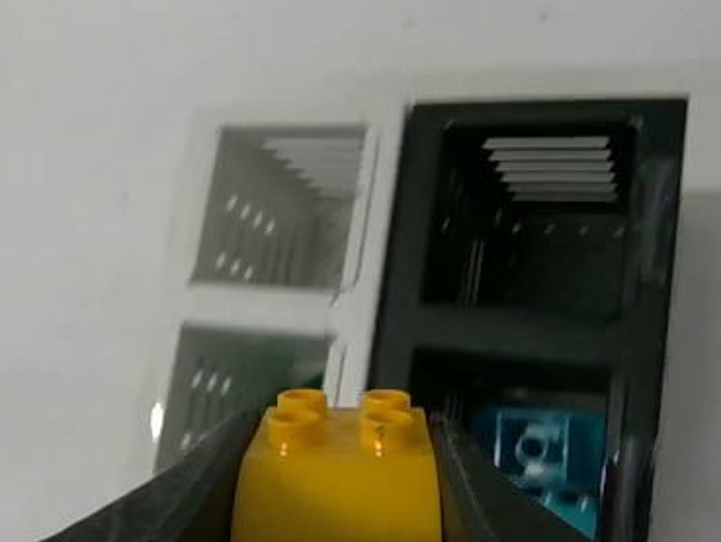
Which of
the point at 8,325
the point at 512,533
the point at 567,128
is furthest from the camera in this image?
the point at 8,325

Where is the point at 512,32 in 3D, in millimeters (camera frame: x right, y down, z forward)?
(90, -140, 462)

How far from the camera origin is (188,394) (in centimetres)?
34.4

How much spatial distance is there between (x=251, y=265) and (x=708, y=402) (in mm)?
237

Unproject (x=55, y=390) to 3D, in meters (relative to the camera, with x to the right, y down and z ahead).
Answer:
(-0.207, 0.082, 0.519)

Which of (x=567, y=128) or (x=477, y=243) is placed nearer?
(x=567, y=128)

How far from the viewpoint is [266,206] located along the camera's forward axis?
0.397m

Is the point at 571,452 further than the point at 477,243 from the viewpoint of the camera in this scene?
No

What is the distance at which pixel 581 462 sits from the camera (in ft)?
1.070

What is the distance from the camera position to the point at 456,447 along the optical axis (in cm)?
12.0

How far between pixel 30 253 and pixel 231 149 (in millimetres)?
266

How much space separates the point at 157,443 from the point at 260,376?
0.083m

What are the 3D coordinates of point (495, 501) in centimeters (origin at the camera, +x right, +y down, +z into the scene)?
(1.7, 3.0, 9.6)

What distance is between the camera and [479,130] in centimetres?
31.5

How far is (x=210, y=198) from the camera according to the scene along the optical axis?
35.3 cm

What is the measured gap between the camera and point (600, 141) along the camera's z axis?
31.0 centimetres

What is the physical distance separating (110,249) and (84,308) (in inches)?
1.72

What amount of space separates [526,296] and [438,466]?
28.8cm

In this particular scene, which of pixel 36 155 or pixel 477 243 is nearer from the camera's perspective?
pixel 477 243

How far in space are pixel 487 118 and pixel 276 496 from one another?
22.8 cm

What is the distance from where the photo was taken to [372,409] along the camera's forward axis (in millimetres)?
137

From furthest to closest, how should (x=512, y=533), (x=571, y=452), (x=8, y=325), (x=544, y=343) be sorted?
(x=8, y=325) → (x=571, y=452) → (x=544, y=343) → (x=512, y=533)

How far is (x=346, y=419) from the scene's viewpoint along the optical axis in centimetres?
14.1
